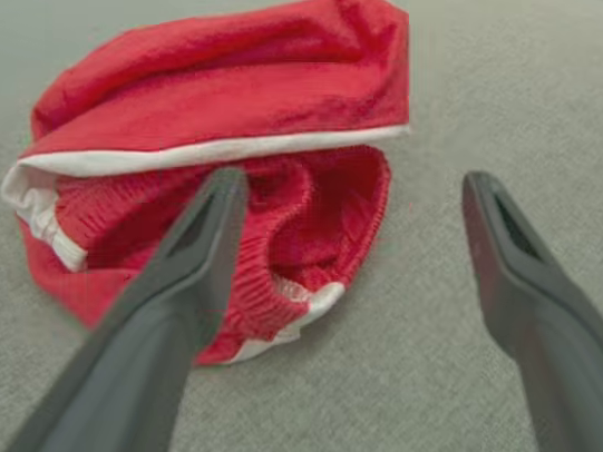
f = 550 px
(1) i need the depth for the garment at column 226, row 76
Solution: About 21.4 centimetres.
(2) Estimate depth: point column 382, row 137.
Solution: About 20.1 centimetres.
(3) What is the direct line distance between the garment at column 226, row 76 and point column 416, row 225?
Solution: About 10.6 centimetres.
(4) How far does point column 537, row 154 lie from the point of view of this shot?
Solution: About 28.4 centimetres.
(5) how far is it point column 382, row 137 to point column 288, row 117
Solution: About 3.6 centimetres.
